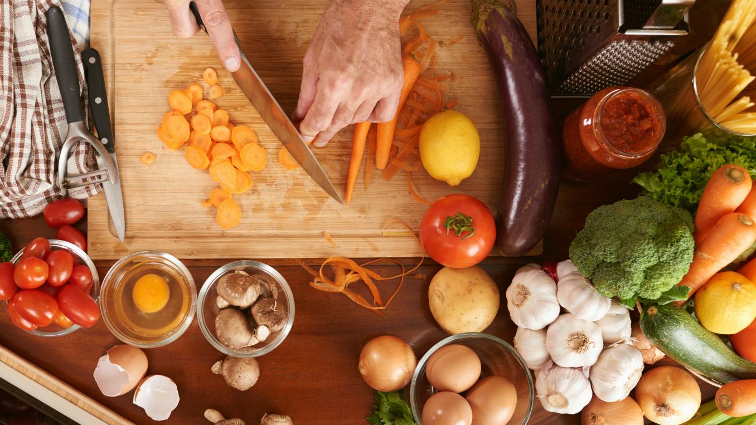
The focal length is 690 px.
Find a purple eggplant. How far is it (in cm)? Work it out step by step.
Pixel: (519, 125)
Opposite edges: (500, 2), (535, 243)
Apparent size = √((535 − 500)² + (243 − 2)²) = 244 px
Real size ≈ 23.8 cm
Distance from the camera = focal length × real size / apparent size = 690 × 23.8 / 244 = 67.3 cm
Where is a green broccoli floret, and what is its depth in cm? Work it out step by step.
Pixel: (635, 248)
Opposite edges: (571, 259), (693, 239)
Apparent size = √((693 − 571)² + (259 − 239)²) = 124 px
Real size ≈ 11.0 cm
Distance from the camera = focal length × real size / apparent size = 690 × 11.0 / 124 = 61.2 cm
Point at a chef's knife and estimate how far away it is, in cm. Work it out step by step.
Pixel: (275, 117)
Opposite edges: (192, 3), (339, 203)
Apparent size = √((339 − 192)² + (203 − 3)²) = 248 px
Real size ≈ 24.6 cm
Distance from the camera = focal length × real size / apparent size = 690 × 24.6 / 248 = 68.4 cm
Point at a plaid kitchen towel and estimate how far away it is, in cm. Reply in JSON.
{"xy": [9, 94], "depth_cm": 67.1}
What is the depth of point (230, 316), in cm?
66.3
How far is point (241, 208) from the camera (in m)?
0.70
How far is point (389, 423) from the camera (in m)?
0.68
